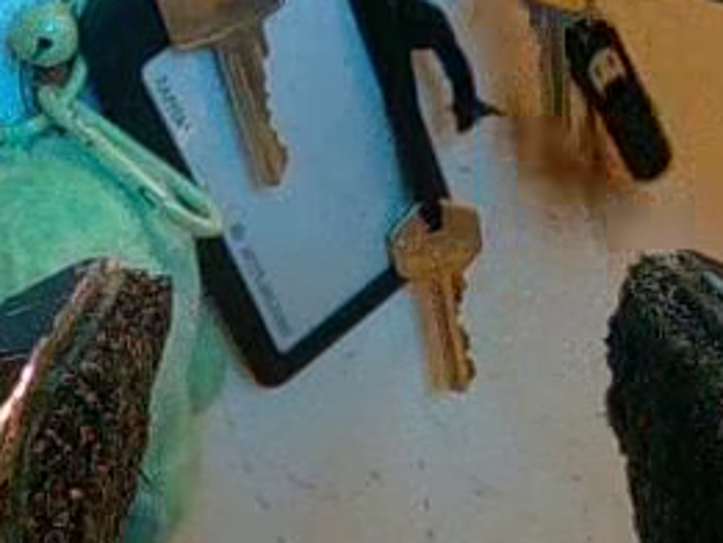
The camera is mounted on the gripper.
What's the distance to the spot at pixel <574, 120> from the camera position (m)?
0.296 m
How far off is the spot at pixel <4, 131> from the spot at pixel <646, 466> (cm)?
13.8 cm
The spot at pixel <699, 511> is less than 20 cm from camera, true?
Yes
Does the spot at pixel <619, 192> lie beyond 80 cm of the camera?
No
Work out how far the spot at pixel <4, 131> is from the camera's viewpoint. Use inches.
7.8 in
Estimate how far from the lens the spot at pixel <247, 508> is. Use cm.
27.8 cm
